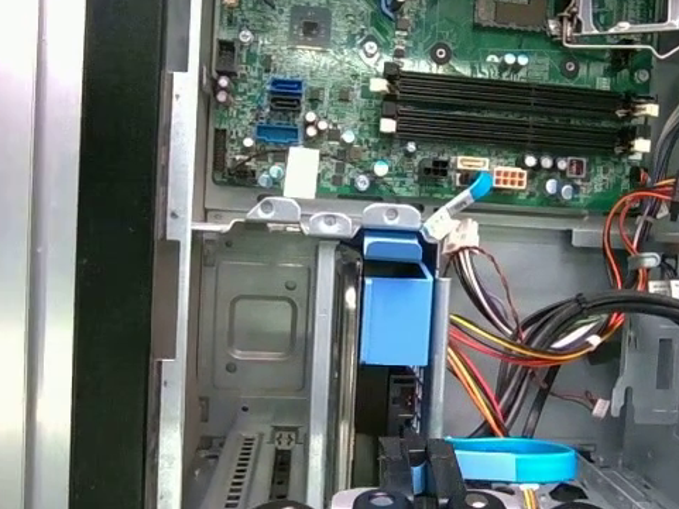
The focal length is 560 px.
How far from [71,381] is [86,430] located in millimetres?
13

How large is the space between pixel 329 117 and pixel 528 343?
15.7 centimetres

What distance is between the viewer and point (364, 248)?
0.533 ft

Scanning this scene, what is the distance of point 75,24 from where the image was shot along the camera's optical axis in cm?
14.1

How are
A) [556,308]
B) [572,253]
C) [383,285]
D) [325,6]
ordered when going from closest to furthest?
1. [383,285]
2. [556,308]
3. [325,6]
4. [572,253]

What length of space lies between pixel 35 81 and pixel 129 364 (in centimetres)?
7.4

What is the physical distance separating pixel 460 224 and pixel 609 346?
0.119 m

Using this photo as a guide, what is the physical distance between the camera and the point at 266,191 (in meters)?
0.307

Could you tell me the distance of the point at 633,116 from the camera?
0.299 metres

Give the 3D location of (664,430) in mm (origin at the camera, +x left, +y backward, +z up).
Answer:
(-174, -286, -94)

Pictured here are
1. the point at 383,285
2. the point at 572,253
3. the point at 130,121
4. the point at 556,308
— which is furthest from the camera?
the point at 572,253

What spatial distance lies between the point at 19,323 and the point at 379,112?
21.0cm

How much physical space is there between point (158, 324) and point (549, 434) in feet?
0.879

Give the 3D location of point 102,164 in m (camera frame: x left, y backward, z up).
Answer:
(0.059, -0.144, 0.023)

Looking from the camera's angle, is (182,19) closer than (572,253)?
Yes

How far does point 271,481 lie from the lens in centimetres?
25.1

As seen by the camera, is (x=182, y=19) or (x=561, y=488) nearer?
(x=182, y=19)

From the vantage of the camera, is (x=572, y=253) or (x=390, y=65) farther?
(x=572, y=253)

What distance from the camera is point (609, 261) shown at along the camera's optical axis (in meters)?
0.303

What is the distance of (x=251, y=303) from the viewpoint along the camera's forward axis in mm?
318

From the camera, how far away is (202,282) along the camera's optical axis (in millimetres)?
315

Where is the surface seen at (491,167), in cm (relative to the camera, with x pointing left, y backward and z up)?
(-8.5, -30.5, 4.9)

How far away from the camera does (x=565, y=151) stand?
1.004 feet
